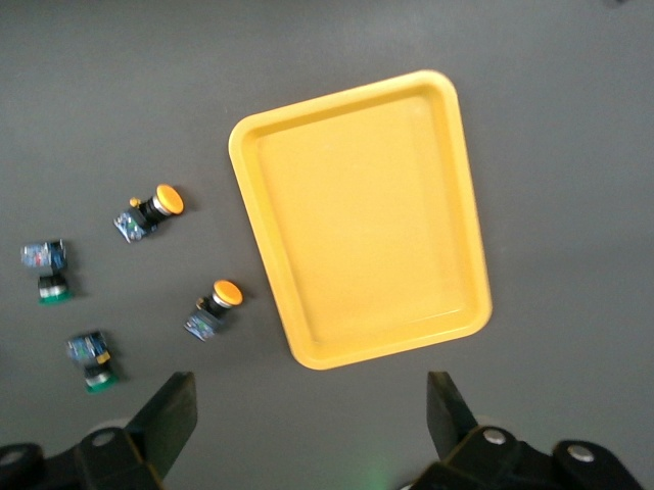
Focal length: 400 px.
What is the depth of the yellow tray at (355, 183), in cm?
50.0
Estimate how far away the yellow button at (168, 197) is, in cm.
45.7
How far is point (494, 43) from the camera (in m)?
0.45
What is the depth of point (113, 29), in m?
0.44
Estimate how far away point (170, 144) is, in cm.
47.6
